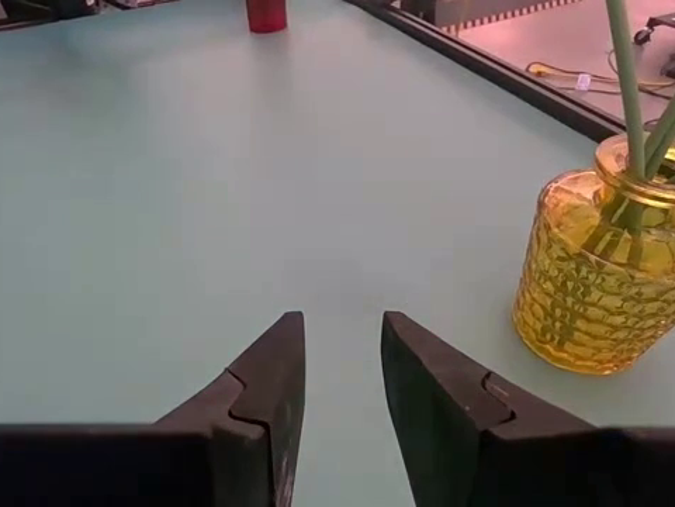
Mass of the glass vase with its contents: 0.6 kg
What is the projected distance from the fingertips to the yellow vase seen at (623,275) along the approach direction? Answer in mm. About 61 millimetres.
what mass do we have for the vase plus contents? It's listed as 0.6 kg.
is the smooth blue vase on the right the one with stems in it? There's a vase with green stems on the right, but it's yellow and textured, not smooth and blue.
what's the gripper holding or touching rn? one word Nothing
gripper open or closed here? It's open, with a visible gap between the fingertips.
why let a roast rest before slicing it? Resting helps the meat hold on to its juices when you cut it.
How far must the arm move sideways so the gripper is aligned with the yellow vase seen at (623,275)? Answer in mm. 110 millimetres right.
